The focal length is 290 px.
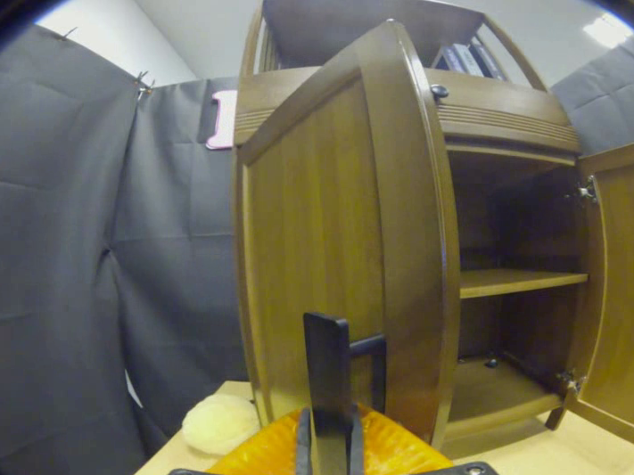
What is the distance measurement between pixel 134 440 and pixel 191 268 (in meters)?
0.742

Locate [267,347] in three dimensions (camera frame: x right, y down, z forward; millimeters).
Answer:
(-64, 159, 339)

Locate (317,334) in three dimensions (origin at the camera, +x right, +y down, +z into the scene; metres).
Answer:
(0.000, 0.052, 0.127)

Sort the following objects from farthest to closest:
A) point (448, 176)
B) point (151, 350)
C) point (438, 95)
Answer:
point (151, 350)
point (438, 95)
point (448, 176)

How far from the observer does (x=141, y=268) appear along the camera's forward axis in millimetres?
858

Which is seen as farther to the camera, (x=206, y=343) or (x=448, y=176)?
(x=206, y=343)

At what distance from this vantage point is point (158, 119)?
1.030 meters

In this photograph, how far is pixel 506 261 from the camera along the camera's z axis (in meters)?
0.630

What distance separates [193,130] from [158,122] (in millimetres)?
184

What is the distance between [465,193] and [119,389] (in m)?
1.238

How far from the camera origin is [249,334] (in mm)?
371

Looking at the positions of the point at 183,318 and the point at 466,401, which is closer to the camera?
the point at 466,401

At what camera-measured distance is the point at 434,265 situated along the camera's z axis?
0.459 ft

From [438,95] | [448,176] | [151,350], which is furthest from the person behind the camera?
[151,350]

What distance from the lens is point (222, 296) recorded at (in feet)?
3.086

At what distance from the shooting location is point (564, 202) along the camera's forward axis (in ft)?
1.284

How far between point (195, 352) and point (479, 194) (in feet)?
3.489

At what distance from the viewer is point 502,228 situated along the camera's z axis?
0.649 metres

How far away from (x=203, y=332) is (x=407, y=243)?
93.7 centimetres

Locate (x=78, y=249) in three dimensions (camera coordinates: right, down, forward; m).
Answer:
(-0.755, 0.018, 0.671)

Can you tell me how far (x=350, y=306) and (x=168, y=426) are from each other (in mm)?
1083

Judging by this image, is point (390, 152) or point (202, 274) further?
point (202, 274)

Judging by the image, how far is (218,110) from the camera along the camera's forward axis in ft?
3.637
